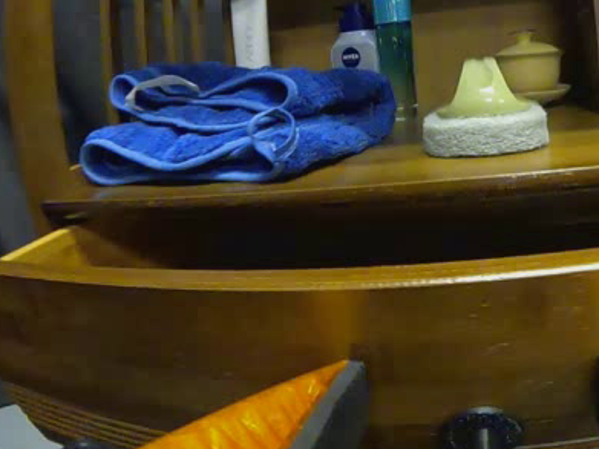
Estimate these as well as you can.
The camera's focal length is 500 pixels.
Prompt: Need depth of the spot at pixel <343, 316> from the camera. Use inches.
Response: 5.9 inches

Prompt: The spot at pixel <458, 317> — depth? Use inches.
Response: 5.5 inches

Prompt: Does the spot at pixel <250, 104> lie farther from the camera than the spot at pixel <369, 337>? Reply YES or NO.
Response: YES

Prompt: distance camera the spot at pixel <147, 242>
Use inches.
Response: 14.3 inches

